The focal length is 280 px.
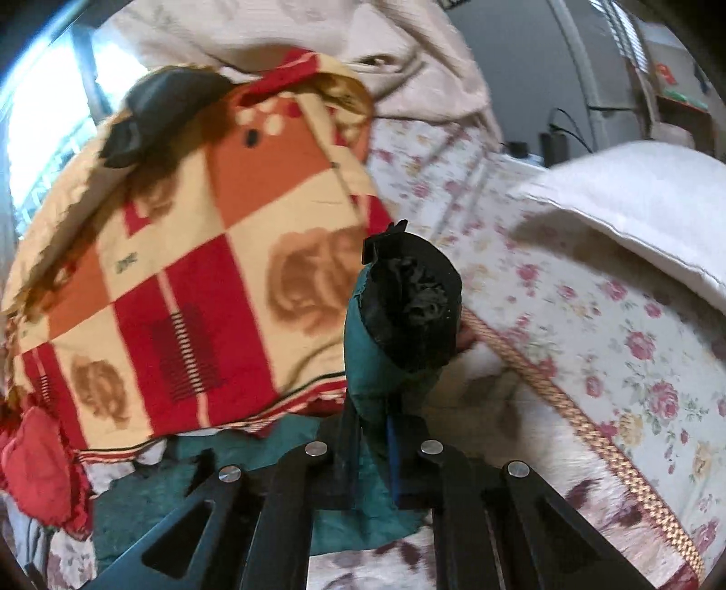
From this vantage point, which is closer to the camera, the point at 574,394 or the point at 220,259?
the point at 574,394

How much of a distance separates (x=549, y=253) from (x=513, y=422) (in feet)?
0.651

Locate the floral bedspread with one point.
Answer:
(612, 363)

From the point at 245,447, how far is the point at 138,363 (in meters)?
0.250

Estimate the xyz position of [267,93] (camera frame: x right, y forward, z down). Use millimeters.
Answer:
(-149, 303, -349)

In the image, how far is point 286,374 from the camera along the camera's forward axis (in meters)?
0.370

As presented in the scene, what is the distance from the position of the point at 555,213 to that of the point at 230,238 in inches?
18.15

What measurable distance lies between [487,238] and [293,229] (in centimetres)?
26.0

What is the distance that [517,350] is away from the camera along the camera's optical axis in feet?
0.704

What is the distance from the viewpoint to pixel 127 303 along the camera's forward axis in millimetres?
350

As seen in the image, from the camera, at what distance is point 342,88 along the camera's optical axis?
30.8cm

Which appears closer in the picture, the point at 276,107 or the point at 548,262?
the point at 548,262

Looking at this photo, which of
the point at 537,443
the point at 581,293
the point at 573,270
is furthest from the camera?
the point at 573,270

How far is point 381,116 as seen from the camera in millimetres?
370

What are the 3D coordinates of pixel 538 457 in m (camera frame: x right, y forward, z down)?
(0.120, 0.152, 0.094)

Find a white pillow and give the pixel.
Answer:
[635,204]

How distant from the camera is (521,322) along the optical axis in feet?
0.767

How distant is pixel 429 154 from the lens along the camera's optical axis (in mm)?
392

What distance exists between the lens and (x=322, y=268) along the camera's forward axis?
0.361 meters
